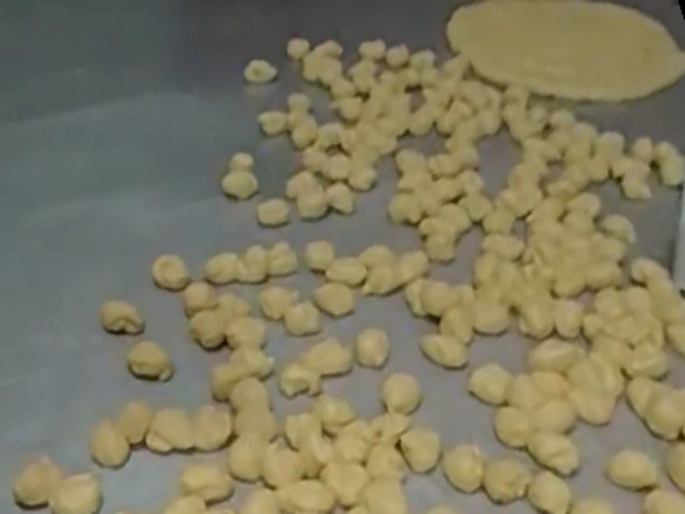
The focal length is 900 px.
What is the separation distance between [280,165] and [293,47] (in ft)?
0.97

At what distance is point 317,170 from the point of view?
1016mm

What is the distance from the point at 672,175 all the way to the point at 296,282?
466mm

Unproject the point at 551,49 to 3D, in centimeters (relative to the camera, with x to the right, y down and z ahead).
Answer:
(29.3, -29.1, 127.1)

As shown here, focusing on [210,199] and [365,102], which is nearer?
[210,199]

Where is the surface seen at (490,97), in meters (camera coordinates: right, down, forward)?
(0.189, -0.204, 1.157)

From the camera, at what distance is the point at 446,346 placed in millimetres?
809

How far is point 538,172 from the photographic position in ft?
3.41

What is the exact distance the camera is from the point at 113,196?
98.0cm

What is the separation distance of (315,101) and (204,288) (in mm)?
391

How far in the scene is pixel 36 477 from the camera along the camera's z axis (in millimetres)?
652

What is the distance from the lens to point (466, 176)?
39.92 inches

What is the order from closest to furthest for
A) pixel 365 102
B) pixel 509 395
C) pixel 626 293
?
pixel 509 395 < pixel 626 293 < pixel 365 102

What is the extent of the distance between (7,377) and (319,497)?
311 millimetres

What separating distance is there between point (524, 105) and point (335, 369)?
516 millimetres

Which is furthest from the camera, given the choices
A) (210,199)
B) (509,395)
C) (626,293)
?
(210,199)

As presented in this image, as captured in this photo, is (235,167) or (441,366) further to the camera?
(235,167)

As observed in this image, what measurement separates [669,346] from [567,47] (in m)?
0.60

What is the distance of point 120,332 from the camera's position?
81.6 centimetres

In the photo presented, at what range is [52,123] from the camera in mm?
1179

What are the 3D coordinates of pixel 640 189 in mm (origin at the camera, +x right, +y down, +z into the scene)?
(334, -75, 1024)

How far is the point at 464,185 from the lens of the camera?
39.47 inches

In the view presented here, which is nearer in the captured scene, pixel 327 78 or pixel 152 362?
pixel 152 362
